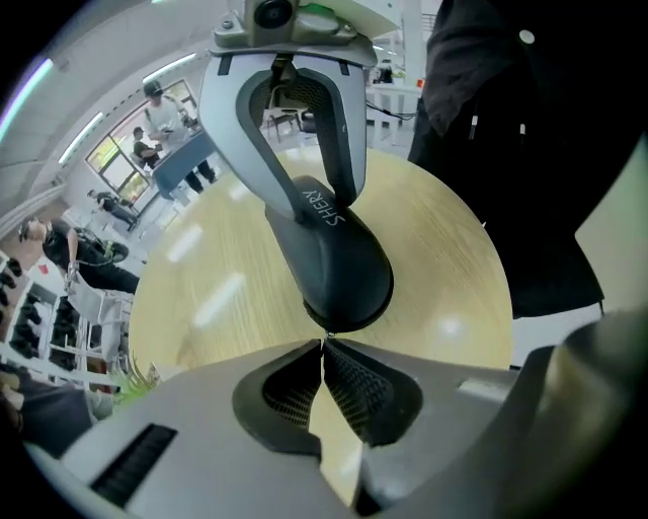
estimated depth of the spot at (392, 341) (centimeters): 11.1
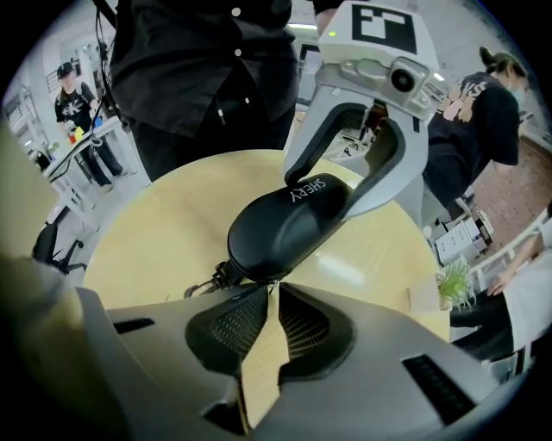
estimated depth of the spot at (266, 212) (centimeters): 9.8
